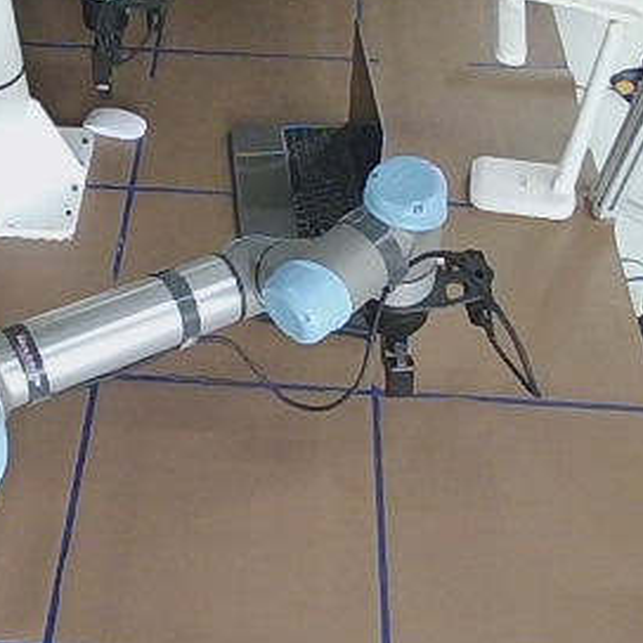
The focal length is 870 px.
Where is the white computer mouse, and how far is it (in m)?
(121, 124), 1.547 m
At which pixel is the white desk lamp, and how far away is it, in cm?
(502, 187), 145.1 cm
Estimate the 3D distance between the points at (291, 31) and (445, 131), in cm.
41.3
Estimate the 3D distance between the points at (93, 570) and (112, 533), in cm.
5.5
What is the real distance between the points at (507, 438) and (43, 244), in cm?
76.7
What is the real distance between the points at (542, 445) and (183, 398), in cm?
49.7
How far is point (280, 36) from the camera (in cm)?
174.1
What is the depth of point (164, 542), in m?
1.105
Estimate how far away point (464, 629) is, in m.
1.037
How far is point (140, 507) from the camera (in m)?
1.130
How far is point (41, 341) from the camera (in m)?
0.810
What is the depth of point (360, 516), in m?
1.123
